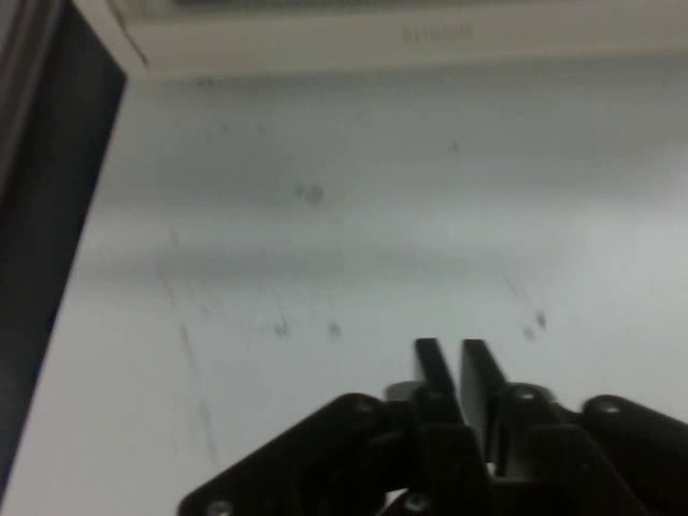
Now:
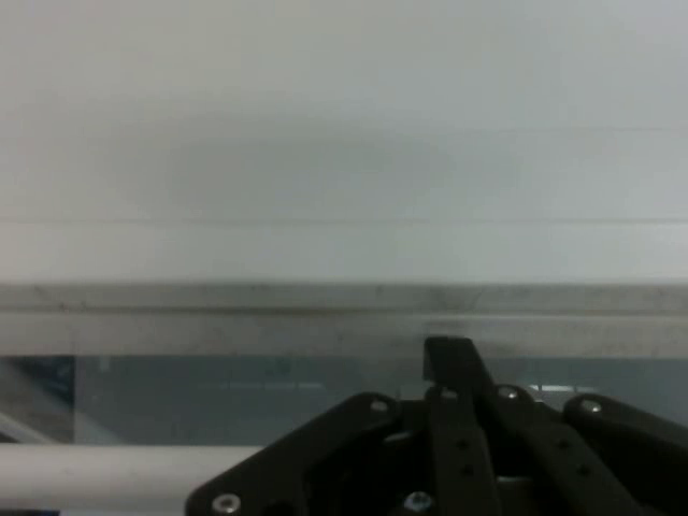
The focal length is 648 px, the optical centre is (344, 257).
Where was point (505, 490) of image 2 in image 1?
on the gripper
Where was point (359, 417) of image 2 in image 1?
on the gripper
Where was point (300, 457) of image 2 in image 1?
on the gripper
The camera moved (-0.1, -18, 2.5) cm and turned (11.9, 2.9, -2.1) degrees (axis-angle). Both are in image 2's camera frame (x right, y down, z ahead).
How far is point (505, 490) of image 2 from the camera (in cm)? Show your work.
Match in image 1: it moves with the camera, so can't triangulate
Depth by eye: about 11.1 cm
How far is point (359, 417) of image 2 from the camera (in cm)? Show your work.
Match in image 1: it moves with the camera, so can't triangulate
Depth by eye: about 12.8 cm
